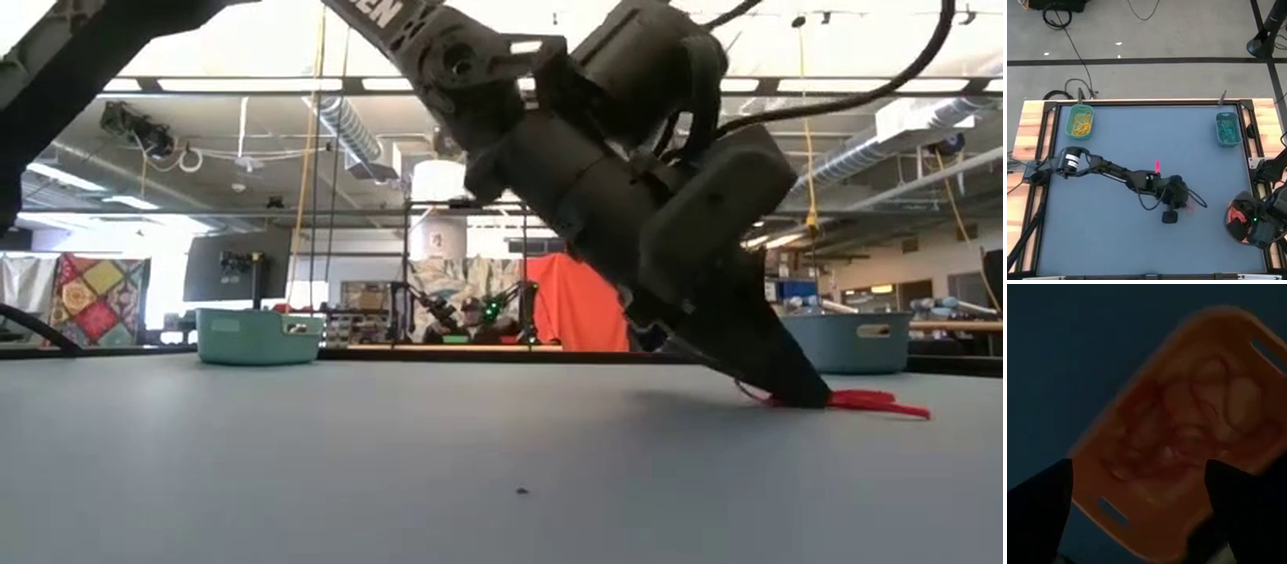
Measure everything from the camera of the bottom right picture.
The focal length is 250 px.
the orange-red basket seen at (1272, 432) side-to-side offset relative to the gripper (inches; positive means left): -3.7
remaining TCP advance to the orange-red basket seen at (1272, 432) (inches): 2.6
